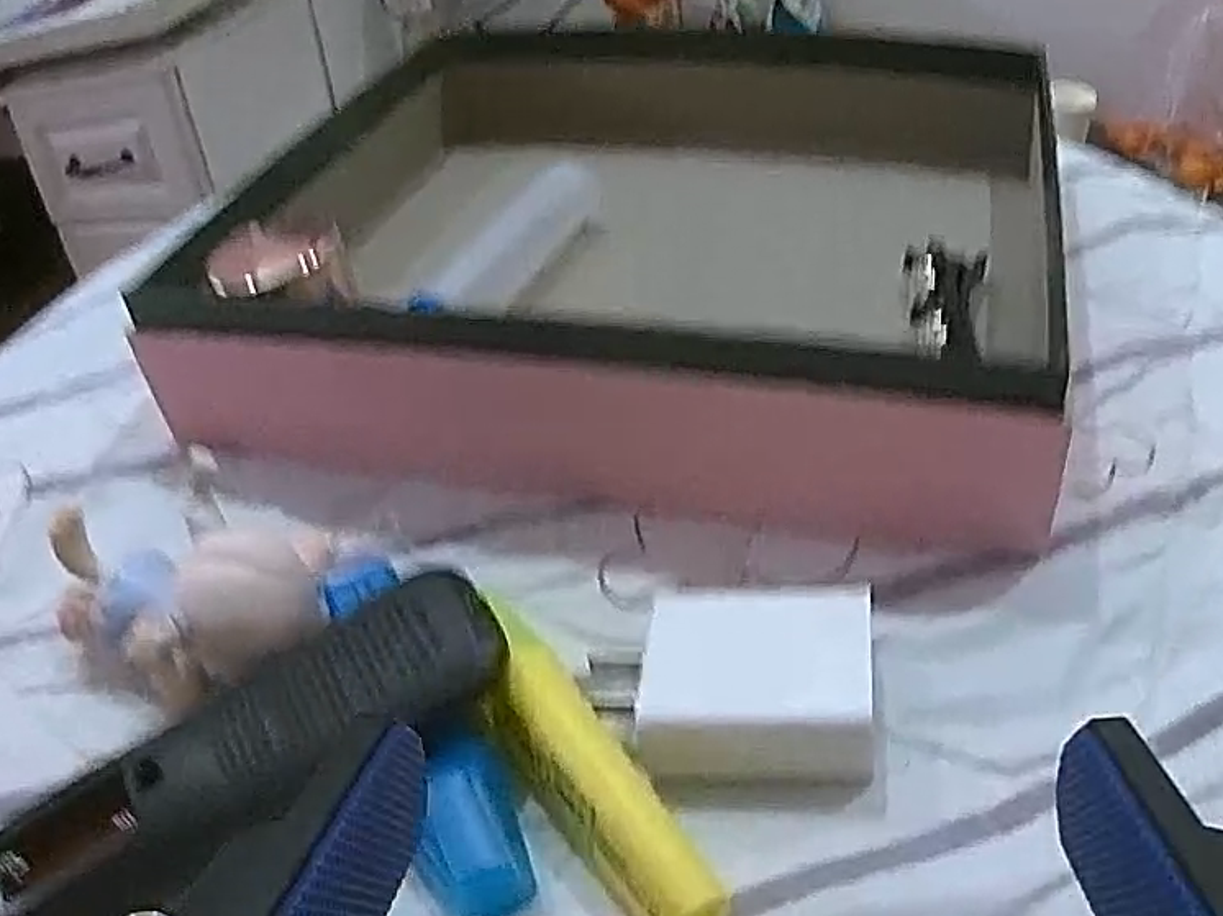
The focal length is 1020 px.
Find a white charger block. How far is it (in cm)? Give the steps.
Pixel: (756, 685)
Edge pixels: (638, 691), (874, 691)
Apparent span = 874 - 638 = 236 px
True span ≈ 4.9 cm
Depth = focal length × true span / apparent span = 1020 × 4.9 / 236 = 21.2 cm
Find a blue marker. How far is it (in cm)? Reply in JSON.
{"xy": [469, 833], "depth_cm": 19.1}
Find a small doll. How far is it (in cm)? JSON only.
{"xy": [182, 603], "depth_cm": 22.0}
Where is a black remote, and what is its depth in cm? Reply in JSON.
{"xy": [248, 759], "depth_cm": 19.4}
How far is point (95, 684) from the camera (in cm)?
23.2
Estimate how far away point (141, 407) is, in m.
0.322
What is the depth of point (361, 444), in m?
0.288
